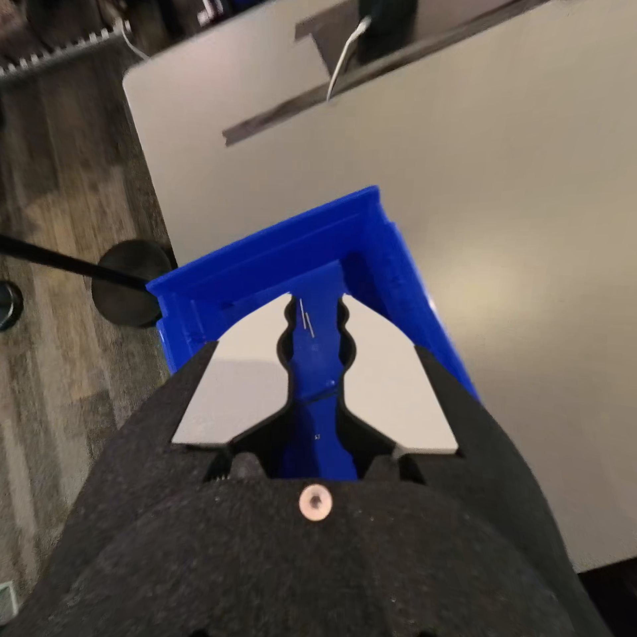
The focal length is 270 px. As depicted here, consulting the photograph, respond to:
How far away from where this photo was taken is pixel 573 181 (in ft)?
0.967

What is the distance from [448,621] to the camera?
3.8 centimetres

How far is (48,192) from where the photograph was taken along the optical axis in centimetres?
130.1

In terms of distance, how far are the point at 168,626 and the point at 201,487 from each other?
0.058 feet

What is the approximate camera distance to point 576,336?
0.278 meters

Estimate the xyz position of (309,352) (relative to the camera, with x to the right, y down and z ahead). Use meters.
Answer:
(-0.010, 0.039, 0.306)

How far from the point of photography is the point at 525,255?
0.959 feet

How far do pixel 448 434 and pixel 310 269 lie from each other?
26.4cm

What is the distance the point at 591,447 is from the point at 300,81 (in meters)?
0.534

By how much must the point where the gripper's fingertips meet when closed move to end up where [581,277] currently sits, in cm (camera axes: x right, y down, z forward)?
(28.0, -3.3, 13.9)

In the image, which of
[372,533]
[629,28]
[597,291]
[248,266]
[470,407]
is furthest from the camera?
[629,28]

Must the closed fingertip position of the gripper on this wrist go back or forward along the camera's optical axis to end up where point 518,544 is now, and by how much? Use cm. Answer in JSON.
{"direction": "back", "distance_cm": 9.6}

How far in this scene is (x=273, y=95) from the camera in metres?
0.352

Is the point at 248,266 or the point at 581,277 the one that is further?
the point at 581,277

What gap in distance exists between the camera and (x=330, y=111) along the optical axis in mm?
340

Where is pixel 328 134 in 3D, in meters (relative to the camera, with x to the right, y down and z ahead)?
(0.013, -0.232, 0.337)

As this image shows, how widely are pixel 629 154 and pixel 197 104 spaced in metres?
0.521

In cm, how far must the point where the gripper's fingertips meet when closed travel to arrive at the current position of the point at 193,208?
29.3

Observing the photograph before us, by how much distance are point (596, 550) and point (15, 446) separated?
1876 millimetres

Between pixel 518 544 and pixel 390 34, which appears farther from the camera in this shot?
pixel 390 34

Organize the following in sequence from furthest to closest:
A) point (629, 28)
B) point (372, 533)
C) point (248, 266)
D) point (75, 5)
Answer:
point (75, 5), point (629, 28), point (248, 266), point (372, 533)

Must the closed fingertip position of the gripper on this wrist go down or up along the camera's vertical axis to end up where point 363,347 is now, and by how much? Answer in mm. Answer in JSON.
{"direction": "down", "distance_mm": 20}

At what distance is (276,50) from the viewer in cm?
35.9

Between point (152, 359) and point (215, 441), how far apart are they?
1.276 metres

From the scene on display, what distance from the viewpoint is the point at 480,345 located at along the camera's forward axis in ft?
0.946

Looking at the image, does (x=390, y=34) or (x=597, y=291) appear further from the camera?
(x=390, y=34)

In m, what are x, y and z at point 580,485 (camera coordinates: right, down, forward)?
(0.258, 0.164, 0.263)
